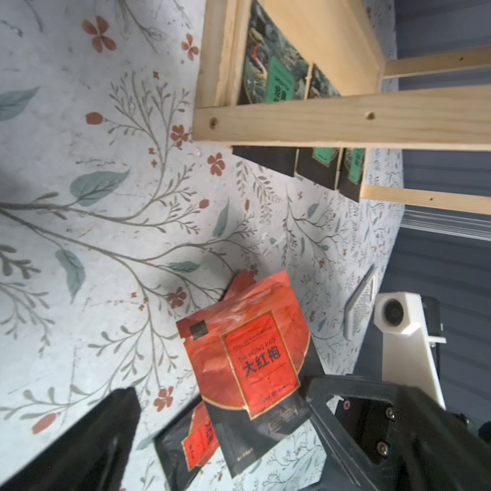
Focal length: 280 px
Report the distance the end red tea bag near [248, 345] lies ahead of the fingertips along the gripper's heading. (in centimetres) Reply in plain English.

7.0 cm ahead.

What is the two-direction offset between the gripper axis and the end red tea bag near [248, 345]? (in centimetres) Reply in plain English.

It's 1.0 cm left and 4.7 cm down.

